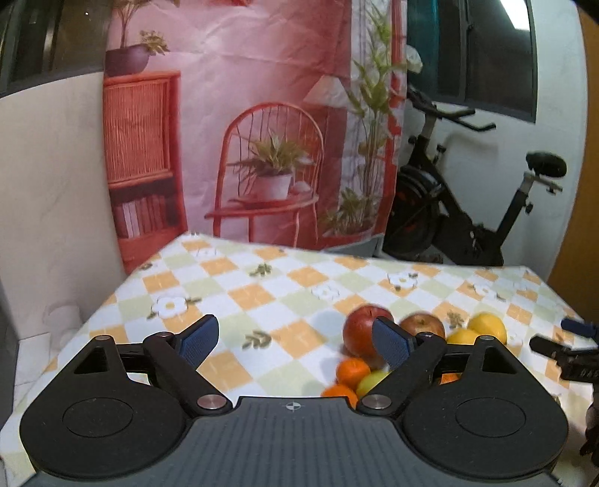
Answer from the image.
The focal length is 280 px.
Between the surface at (268, 53) and the surface at (93, 333), the distance is 86.8 cm.
Between the surface at (514, 114) and the surface at (271, 283), the distance is 159.2 cm.
Between the surface at (477, 75) and the surface at (364, 367), the distance is 178.8 cm.
The z-distance from the camera to the surface at (364, 367) is 27.4 cm.
The depth of the surface at (93, 333) is 30.4 cm.
The surface at (234, 370) lies at roughly 29.3 cm from the camera.
Between the surface at (514, 114) and the surface at (271, 283), the object deeper in the scene is the surface at (514, 114).
Of the surface at (477, 75) and the surface at (268, 53), the more remote from the camera is the surface at (477, 75).
